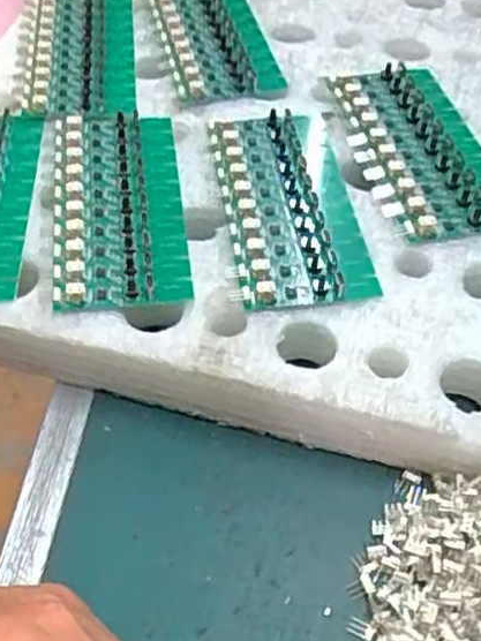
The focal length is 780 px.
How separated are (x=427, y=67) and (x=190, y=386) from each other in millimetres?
270

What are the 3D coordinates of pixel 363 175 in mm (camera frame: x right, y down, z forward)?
(62, -70, 408)

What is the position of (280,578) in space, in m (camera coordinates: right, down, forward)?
(0.016, 0.101, 0.295)

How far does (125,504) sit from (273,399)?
77 millimetres

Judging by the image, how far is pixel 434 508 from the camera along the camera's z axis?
0.304 metres

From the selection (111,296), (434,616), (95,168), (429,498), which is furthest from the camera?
(95,168)

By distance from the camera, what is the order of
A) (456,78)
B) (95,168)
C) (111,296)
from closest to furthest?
1. (111,296)
2. (95,168)
3. (456,78)

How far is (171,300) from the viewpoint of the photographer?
351 mm

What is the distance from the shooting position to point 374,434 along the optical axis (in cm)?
31.5

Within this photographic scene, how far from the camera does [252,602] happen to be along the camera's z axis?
288 mm

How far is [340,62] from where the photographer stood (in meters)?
0.492

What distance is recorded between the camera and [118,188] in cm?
40.0

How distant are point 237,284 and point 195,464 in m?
0.082

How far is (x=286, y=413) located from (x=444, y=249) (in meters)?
0.117

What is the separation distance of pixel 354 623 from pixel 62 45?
379 mm

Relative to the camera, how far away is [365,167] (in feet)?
1.348

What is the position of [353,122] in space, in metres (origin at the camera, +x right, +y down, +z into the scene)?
(0.060, -0.103, 0.437)

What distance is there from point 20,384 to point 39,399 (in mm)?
42

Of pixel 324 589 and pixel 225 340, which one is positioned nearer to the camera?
pixel 324 589

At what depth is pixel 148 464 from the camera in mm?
335

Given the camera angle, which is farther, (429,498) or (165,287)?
(165,287)

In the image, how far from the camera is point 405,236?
379mm
